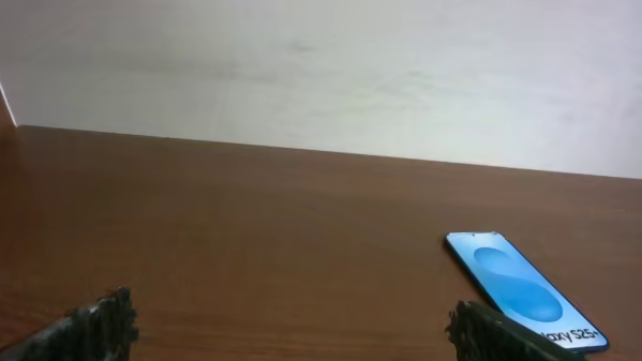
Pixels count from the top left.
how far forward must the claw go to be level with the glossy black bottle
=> I don't see the glossy black bottle anywhere in the frame.
